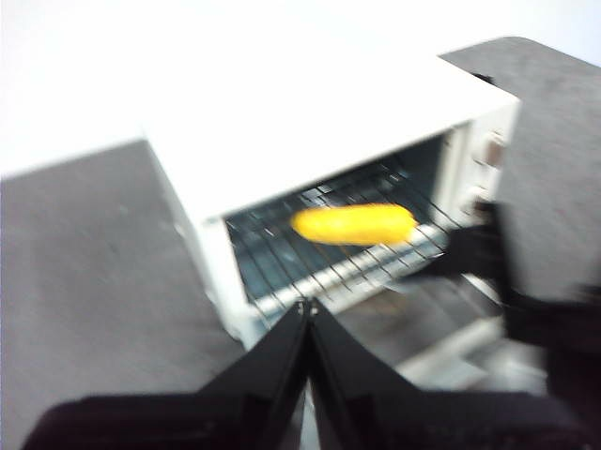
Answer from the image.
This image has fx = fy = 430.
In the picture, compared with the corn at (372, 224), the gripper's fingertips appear lower.
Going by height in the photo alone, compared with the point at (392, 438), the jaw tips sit higher.
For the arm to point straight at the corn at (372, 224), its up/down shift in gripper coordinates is 0.088 m down.
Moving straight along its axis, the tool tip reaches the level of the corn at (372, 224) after 0.323 m.
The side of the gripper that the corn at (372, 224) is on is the right.
